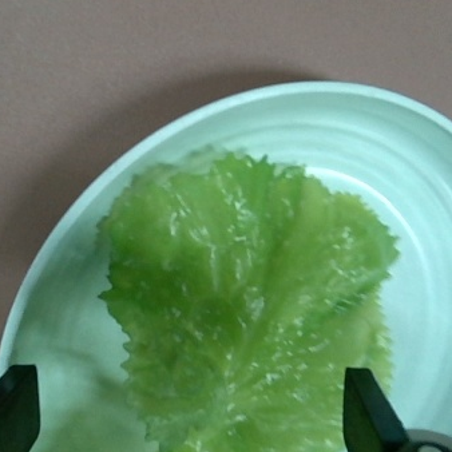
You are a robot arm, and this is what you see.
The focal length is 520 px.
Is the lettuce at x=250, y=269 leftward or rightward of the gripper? Right.
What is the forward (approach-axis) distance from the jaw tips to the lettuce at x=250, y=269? ~0.7 cm.
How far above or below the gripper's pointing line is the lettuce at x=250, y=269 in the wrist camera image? Up 4.0 cm.
